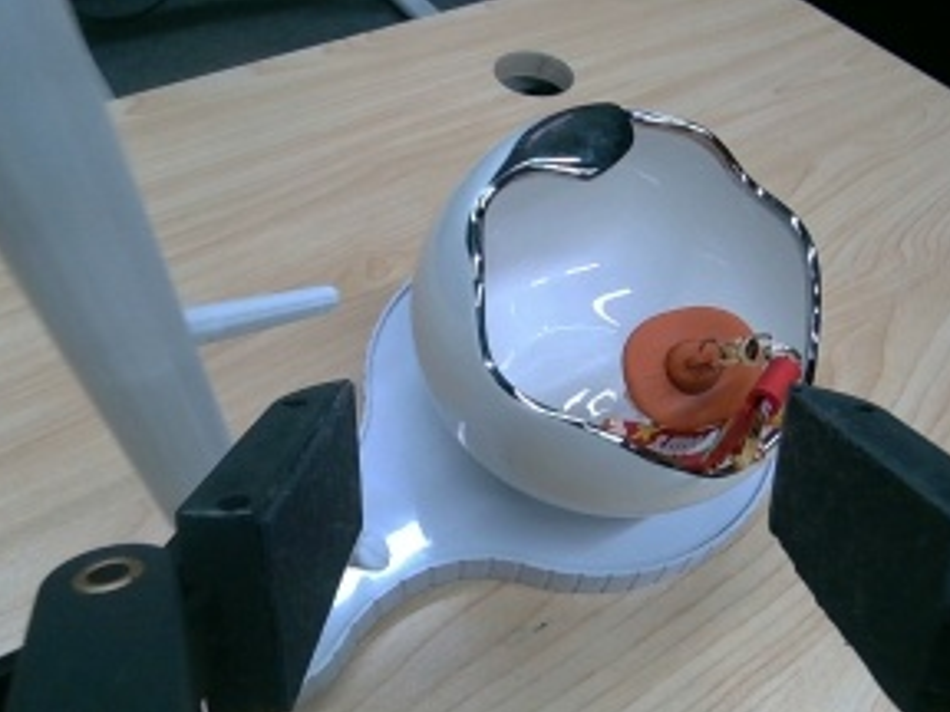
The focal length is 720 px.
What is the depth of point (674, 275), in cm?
27.7
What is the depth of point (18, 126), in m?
0.084
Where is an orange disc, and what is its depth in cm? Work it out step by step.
Location: (664, 341)
Edges: (678, 312), (703, 425)
Apparent span = √((703 - 678)² + (425 - 312)²) = 116 px
Real span ≈ 3.5 cm
Depth = focal length × real span / apparent span = 720 × 3.5 / 116 = 21.7 cm
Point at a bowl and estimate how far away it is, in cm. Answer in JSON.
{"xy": [618, 281], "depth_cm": 28.2}
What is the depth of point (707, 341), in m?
0.205
